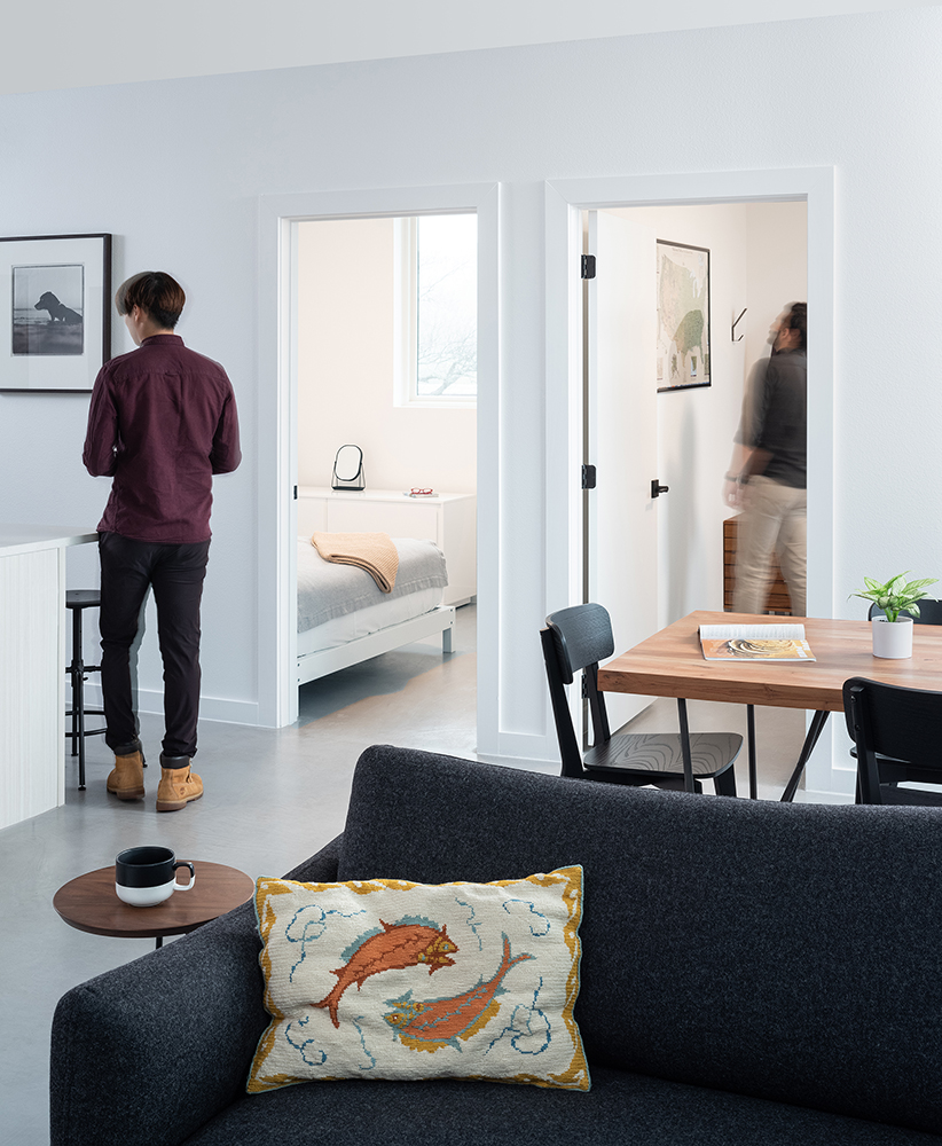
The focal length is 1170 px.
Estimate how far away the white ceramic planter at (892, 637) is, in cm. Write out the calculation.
Edge pixels: (884, 615), (884, 658)
Actual size: about 10.0 cm
Size in the image = 658 - 615 = 43 px
Depth = focal length * actual size / size in the image = 1170 * 10.0 / 43 = 272.1 cm
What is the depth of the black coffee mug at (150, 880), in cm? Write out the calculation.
Edge pixels: (115, 876), (195, 876)
Actual size: about 13.2 cm
Size in the image = 195 - 115 = 80 px
Depth = focal length * actual size / size in the image = 1170 * 13.2 / 80 = 193.1 cm
